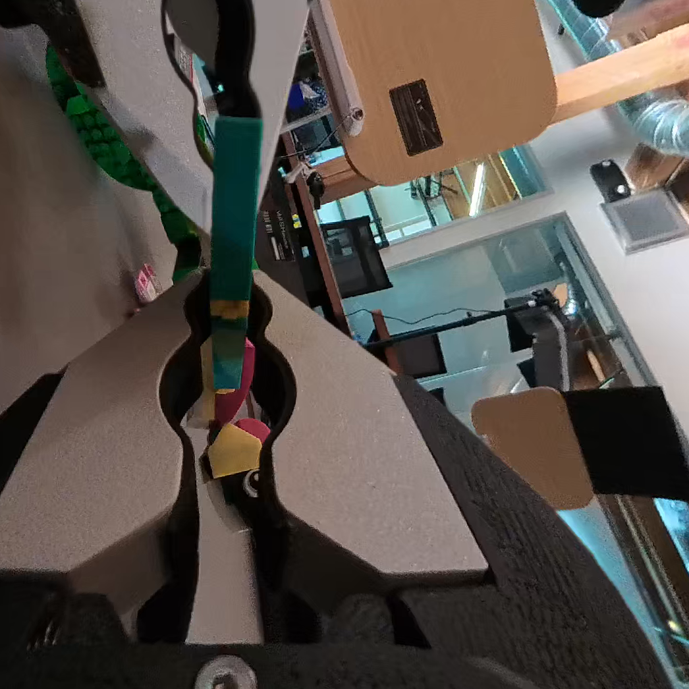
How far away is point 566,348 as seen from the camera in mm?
1699

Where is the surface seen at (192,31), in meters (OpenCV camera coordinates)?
(-0.050, -0.101, 0.160)

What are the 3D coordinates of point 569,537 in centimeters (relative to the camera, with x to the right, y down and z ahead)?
(2.7, 2.5, 7.8)

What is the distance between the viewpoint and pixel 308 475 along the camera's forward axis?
7.8cm

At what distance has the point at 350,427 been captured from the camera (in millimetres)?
88

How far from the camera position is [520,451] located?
162.8 centimetres

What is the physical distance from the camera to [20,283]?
0.548 feet

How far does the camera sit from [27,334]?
0.165m

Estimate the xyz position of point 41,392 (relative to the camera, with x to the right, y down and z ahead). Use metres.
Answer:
(-0.052, 0.008, 0.083)

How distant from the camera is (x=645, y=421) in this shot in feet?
4.863

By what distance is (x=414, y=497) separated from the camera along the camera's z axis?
78 mm

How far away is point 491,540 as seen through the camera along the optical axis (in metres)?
0.075

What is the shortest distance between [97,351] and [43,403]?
0.016 meters
